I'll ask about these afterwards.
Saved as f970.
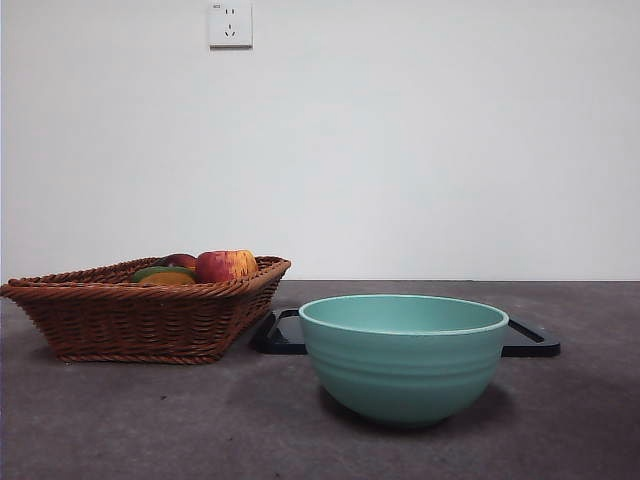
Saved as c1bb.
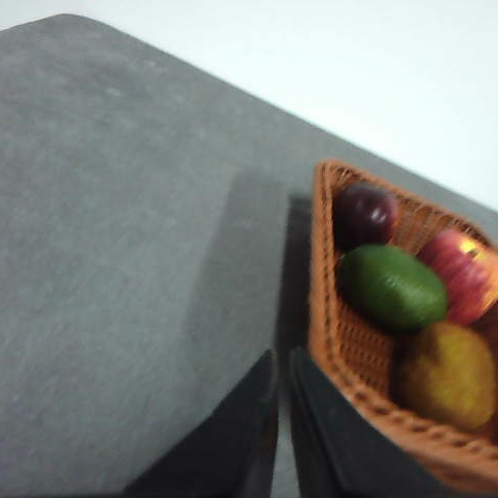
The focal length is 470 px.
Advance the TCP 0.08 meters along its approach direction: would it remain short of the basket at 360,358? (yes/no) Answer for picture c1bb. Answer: Yes.
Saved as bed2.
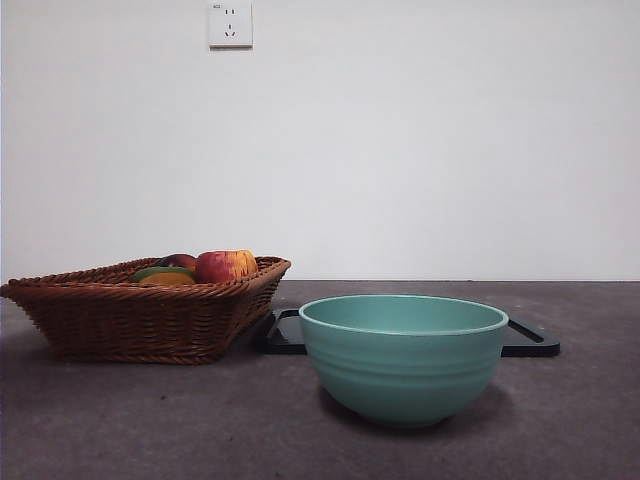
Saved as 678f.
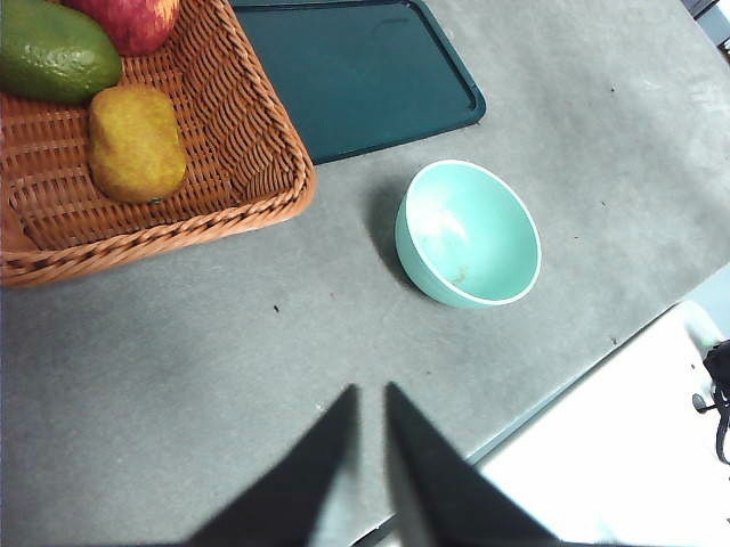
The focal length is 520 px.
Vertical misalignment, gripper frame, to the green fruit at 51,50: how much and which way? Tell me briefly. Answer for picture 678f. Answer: That's 0.087 meters up, gripper frame.
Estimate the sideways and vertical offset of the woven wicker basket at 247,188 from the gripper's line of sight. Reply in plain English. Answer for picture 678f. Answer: 0.089 meters left and 0.001 meters up in the end effector's frame.
